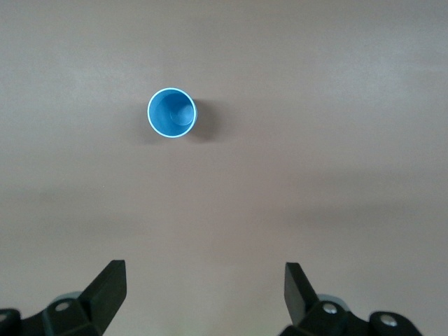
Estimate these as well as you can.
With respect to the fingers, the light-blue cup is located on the left.
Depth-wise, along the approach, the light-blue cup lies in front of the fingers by 378 mm.
